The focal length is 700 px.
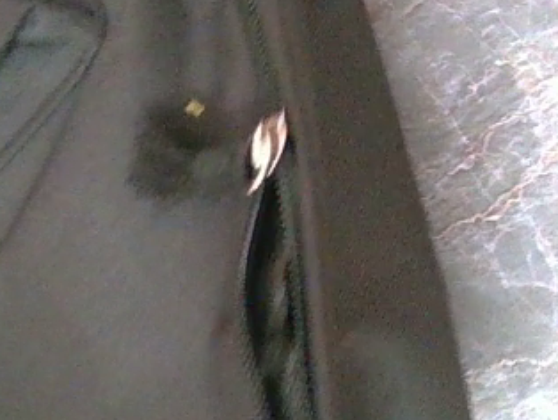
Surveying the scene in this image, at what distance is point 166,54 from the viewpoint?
0.224 metres

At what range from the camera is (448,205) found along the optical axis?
24.6 cm

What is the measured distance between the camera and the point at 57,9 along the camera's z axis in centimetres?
23.0

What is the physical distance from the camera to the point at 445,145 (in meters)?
0.245

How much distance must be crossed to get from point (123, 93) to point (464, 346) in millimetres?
145

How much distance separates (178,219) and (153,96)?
0.041m

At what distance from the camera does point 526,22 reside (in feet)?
0.756

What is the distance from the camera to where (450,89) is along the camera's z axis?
0.797ft

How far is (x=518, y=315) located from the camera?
23.8cm

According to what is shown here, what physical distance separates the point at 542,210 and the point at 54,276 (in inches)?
6.48

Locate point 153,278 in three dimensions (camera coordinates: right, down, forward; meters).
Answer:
(-0.041, 0.022, 0.223)

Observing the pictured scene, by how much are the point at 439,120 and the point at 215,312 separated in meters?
0.102

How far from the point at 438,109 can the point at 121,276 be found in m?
0.122

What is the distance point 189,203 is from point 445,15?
0.354 feet

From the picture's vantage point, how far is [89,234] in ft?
0.756

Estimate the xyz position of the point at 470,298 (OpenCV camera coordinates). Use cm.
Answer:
(6.5, 3.0, 24.4)

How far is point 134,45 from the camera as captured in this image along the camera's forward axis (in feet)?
0.739

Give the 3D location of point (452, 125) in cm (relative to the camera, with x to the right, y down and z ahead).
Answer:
(5.8, -2.9, 24.3)
